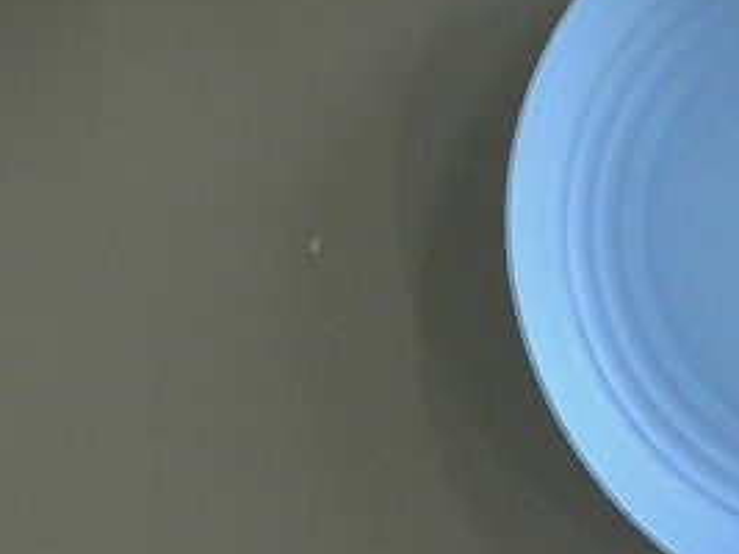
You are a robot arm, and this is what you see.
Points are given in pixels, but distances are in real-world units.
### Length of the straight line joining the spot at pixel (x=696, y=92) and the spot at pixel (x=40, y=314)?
20.6 cm

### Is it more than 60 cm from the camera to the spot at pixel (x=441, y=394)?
no

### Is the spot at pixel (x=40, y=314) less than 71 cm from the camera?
yes

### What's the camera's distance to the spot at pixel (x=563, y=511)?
38.3 cm

